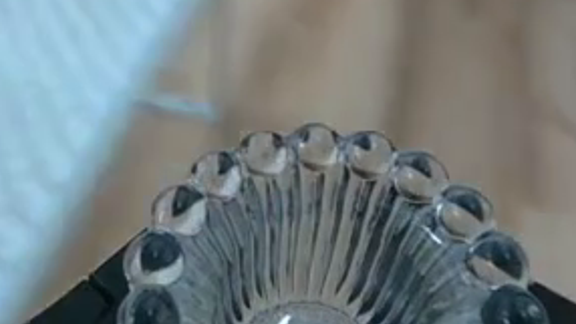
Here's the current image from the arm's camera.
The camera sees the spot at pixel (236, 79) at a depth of 18.4 inches.
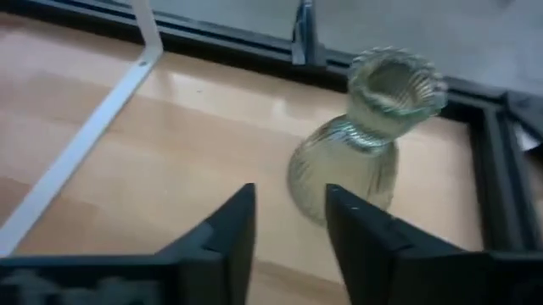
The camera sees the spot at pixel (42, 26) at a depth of 9.9 inches.
